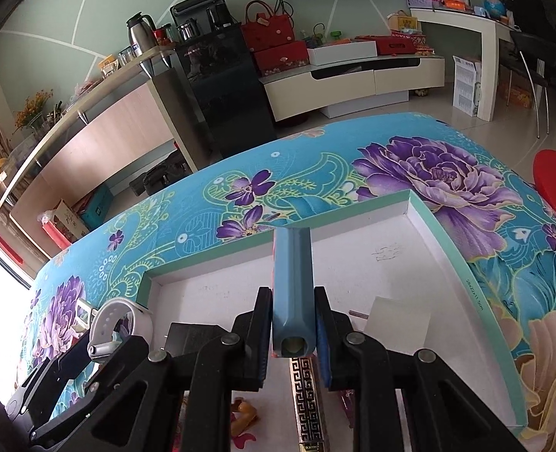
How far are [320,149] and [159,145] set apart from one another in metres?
1.289

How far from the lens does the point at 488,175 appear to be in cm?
20.4

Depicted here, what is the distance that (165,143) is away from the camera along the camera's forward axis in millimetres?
1383

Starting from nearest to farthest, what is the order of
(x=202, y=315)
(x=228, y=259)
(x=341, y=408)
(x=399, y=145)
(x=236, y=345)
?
1. (x=236, y=345)
2. (x=341, y=408)
3. (x=202, y=315)
4. (x=228, y=259)
5. (x=399, y=145)

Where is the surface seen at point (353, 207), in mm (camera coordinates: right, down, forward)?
(68, -17, 206)

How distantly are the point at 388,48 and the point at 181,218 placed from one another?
1571mm

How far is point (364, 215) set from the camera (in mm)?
211

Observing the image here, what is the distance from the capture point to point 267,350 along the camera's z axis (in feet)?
0.272

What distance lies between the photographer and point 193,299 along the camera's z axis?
8.73 inches

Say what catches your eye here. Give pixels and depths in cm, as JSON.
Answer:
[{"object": "tray", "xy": [433, 224], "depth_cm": 17.0}, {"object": "white charger", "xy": [400, 326], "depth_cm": 12.5}, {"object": "patterned bar", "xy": [309, 404], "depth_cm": 11.5}]

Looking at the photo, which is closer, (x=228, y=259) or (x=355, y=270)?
(x=355, y=270)

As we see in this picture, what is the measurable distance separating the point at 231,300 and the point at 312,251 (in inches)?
3.50

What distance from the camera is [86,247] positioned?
36.4cm

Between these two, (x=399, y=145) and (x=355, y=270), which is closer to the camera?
(x=355, y=270)

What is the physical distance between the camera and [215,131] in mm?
1147

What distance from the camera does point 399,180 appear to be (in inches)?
9.63

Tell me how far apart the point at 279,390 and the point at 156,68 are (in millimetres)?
1639

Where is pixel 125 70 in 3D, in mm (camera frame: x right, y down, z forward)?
(-566, -574, 594)
